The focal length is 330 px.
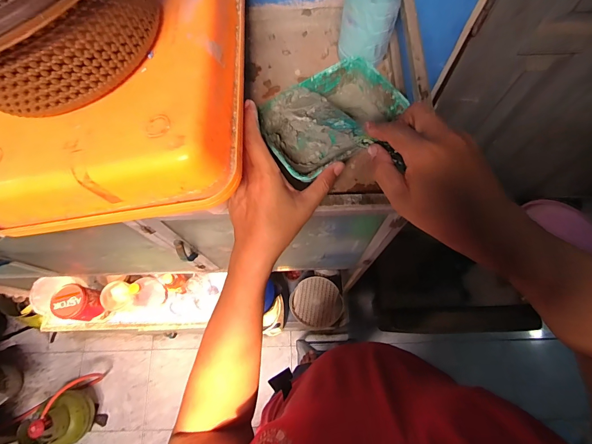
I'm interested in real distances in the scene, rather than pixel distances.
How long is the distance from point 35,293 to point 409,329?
4.739ft

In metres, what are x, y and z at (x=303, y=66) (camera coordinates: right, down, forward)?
(0.012, -0.225, 0.473)

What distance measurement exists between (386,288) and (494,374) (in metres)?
0.816

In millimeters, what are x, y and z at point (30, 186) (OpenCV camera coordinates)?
(-227, -31, 279)

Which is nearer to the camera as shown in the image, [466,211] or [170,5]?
[466,211]

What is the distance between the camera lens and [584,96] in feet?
2.400

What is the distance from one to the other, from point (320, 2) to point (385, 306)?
1.080 m

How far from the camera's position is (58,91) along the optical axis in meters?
0.269

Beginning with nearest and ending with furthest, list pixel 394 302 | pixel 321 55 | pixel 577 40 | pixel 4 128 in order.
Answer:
1. pixel 4 128
2. pixel 321 55
3. pixel 577 40
4. pixel 394 302

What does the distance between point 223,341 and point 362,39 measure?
0.397 metres

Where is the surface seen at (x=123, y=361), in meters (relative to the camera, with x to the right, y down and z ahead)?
(-0.986, 0.794, 1.866)

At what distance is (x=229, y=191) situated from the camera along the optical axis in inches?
11.45

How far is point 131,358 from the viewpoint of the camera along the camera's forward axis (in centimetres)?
186.8

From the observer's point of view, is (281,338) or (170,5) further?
(281,338)

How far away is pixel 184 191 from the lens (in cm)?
28.0

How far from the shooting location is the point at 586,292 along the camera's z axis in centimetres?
28.7

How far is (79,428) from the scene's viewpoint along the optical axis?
1.631 metres

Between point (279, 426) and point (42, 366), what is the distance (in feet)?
7.270

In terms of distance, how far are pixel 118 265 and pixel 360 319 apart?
1.459 meters

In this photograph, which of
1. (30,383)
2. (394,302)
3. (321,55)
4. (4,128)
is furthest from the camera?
(30,383)

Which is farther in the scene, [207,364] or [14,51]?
[207,364]

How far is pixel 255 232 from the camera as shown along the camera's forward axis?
0.337 meters

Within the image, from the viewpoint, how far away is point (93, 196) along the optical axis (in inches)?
11.24
